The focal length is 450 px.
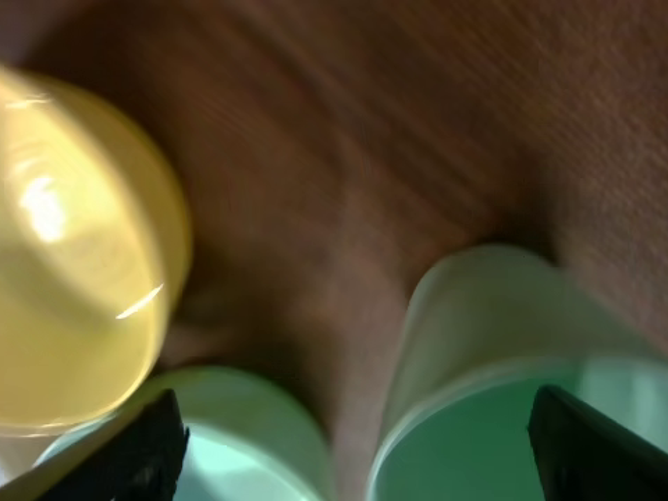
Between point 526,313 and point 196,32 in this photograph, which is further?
point 196,32

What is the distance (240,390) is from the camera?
175 mm

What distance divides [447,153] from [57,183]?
142 millimetres

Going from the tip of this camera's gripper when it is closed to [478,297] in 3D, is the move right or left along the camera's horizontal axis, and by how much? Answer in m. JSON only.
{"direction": "right", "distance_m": 0.032}

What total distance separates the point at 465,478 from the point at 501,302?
0.061 metres

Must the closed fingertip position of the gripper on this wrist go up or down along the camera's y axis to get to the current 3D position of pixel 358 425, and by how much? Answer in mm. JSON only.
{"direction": "down", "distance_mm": 42}

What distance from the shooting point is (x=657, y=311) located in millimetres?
157

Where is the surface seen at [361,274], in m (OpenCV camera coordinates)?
(0.010, 0.009, 0.169)

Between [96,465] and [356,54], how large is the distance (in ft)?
0.414

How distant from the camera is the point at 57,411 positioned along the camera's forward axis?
0.157 metres

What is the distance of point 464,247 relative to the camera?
15.9 centimetres

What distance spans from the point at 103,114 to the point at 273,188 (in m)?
0.057

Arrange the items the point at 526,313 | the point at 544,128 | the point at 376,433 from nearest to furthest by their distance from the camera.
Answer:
the point at 526,313 → the point at 544,128 → the point at 376,433

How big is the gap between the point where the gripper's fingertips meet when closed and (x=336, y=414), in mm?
107

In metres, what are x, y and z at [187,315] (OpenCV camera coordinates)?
(-0.059, 0.026, 0.187)

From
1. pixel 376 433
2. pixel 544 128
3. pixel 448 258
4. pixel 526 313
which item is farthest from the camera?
pixel 376 433

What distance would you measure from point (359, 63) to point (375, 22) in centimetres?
1.2

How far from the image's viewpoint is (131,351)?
168mm

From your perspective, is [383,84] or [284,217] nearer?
[383,84]

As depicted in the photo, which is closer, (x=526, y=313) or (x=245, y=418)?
(x=526, y=313)

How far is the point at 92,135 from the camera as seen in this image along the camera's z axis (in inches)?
4.84

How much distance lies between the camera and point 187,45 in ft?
0.488

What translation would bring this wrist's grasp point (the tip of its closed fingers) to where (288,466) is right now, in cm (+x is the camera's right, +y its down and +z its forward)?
(-2.0, 3.8, 5.7)

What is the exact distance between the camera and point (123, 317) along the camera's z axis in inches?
7.37

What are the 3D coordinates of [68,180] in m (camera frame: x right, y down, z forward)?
(-0.097, -0.026, 0.171)

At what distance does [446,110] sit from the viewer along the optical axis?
0.471 ft

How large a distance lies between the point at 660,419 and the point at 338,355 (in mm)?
111
